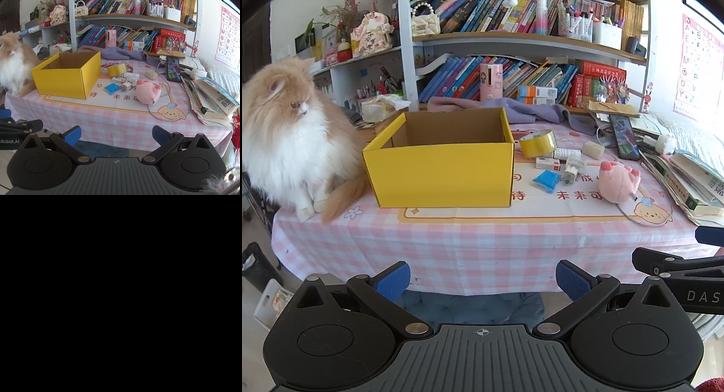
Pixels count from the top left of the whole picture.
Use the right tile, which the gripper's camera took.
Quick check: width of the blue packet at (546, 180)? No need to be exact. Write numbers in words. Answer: Thirty-eight millimetres
